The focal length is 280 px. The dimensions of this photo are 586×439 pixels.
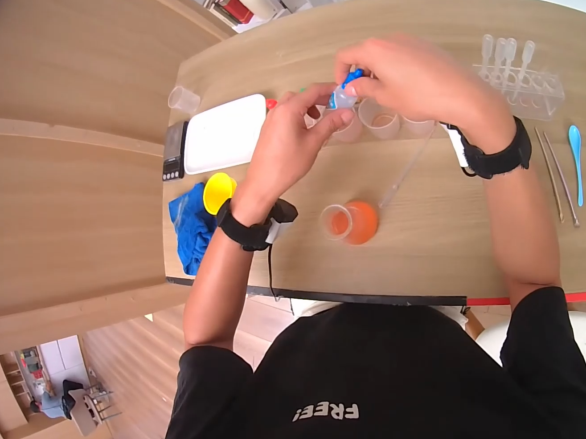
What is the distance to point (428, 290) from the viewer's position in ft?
1.177

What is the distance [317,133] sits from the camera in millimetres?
270

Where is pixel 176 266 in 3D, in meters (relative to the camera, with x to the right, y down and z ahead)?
(-0.273, 0.101, 0.590)

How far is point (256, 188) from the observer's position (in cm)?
27.0

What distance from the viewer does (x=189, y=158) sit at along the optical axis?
556mm

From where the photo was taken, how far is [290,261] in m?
0.452

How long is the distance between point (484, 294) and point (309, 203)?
31.2 centimetres

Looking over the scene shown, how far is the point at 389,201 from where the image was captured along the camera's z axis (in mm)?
386

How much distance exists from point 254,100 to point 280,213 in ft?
0.869

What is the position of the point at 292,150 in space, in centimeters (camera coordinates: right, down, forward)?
(-0.2, -6.7, 26.1)

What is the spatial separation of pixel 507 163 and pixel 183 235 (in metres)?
0.548

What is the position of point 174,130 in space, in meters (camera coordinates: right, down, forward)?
(-0.286, -0.214, 0.587)

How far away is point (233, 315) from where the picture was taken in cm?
34.8

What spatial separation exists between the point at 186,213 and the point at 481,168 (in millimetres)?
529

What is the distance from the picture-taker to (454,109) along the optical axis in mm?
161

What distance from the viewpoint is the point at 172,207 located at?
0.574 m

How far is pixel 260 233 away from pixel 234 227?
32mm

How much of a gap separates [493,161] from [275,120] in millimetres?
200
